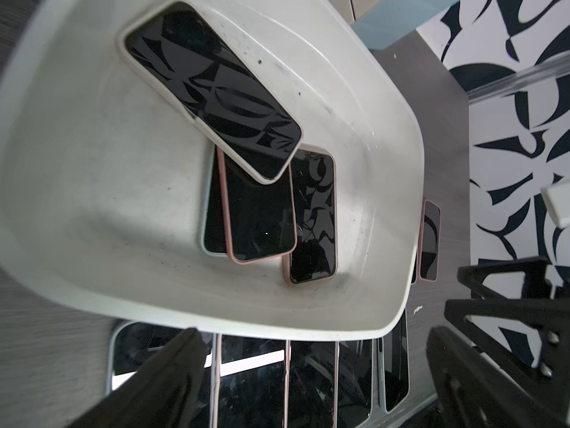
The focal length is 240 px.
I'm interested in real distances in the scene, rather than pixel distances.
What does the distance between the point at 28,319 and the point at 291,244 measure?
194 millimetres

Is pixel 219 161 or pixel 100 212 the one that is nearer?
pixel 100 212

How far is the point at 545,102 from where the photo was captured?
0.539 m

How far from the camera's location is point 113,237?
19.5cm

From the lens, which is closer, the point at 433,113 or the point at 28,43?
the point at 28,43

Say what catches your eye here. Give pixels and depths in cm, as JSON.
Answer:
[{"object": "top phone", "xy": [211, 93], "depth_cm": 20.6}, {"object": "white box", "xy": [73, 122], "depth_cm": 18.5}]

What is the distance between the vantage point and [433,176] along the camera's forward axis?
49.7 cm

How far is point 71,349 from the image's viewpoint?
0.183m

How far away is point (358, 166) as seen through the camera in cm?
34.9

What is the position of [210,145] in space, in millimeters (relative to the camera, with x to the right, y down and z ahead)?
(-70, -62, 236)

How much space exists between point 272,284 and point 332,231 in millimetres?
98

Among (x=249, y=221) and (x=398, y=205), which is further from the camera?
(x=398, y=205)

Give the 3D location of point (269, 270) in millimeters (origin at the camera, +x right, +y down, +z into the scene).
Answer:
(-15, 56, 263)

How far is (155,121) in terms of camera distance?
21.2cm

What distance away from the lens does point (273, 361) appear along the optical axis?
26.2cm

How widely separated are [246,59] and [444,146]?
0.514 meters

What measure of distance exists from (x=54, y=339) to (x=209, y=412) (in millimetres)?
132

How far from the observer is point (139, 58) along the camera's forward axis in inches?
7.25
